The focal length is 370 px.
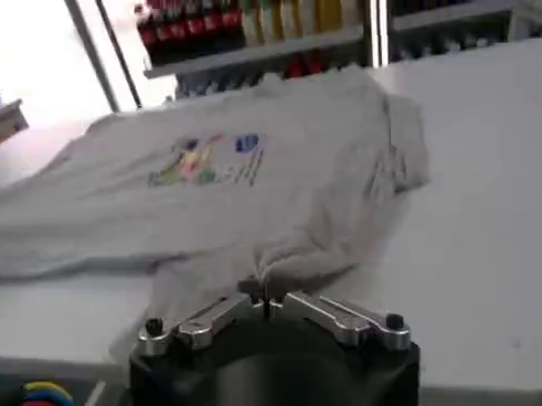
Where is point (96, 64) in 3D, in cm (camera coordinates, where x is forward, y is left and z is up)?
(219.6, 107.2, 84.9)

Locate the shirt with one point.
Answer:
(227,188)

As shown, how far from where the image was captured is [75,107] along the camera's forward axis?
7.880 feet

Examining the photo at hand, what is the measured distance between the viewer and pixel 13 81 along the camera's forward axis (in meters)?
2.39

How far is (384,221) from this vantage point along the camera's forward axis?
33.7cm

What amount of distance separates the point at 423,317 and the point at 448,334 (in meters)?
0.02

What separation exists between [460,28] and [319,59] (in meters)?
0.47

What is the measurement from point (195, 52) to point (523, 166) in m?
1.28

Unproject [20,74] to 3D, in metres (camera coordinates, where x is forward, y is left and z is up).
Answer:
(2.351, 1.672, 0.857)

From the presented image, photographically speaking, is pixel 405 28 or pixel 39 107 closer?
pixel 405 28

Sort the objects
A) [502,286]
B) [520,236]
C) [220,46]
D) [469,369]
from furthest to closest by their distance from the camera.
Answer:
1. [220,46]
2. [520,236]
3. [502,286]
4. [469,369]

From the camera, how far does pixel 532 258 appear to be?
27.1cm

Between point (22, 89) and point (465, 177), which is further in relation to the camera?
point (22, 89)

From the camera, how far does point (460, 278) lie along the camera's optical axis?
269 mm

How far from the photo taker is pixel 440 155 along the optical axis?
42.2 centimetres

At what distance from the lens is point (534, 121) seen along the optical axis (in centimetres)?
44.7

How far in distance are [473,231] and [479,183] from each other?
0.08 m

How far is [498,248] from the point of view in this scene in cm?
28.7
